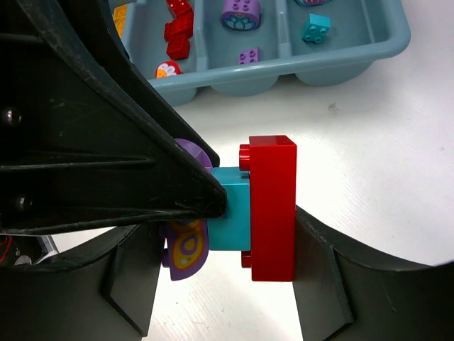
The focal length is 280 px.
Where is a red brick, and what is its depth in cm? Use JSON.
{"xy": [273, 206], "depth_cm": 12.0}
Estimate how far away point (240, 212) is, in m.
0.121
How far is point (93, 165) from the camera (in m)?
0.099
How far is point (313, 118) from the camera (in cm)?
39.4
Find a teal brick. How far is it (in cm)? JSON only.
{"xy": [231, 214], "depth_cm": 12.2}
